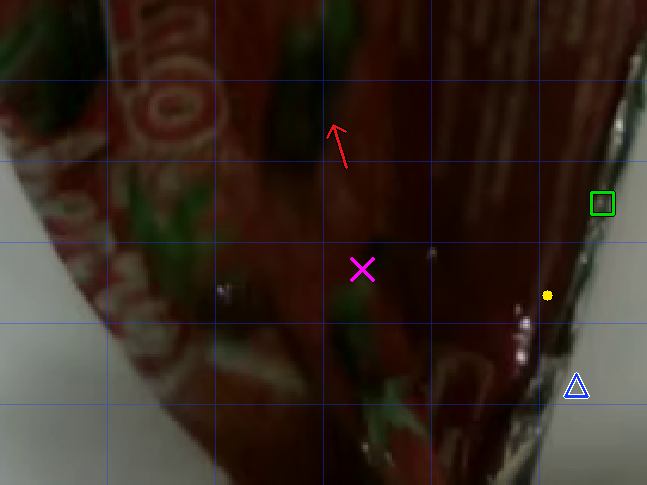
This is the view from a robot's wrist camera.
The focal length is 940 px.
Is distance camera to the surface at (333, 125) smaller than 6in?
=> Yes.
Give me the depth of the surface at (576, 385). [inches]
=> 3.4
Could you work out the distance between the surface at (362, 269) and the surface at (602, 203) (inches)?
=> 0.9
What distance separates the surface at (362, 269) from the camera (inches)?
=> 3.4
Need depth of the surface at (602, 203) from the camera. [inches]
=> 3.3
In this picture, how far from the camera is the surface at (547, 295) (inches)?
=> 3.3
